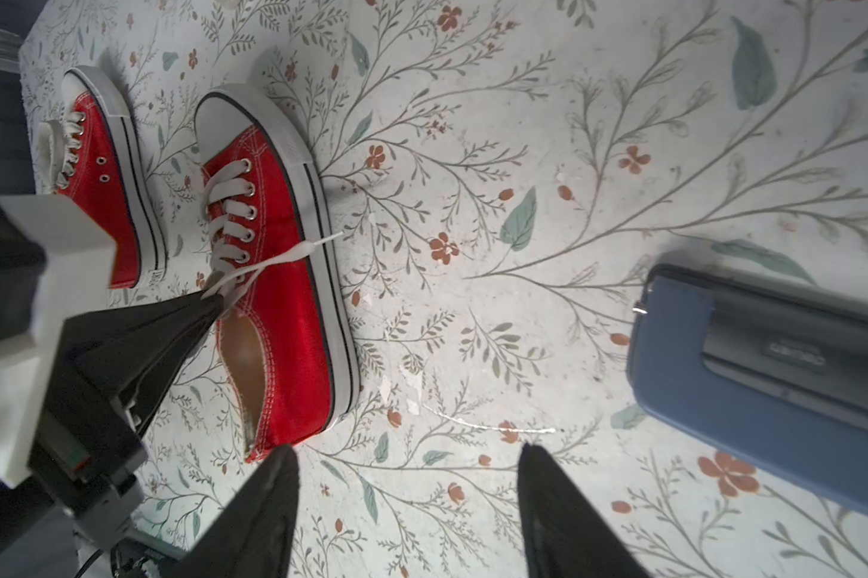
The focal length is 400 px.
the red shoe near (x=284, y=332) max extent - 23 cm.
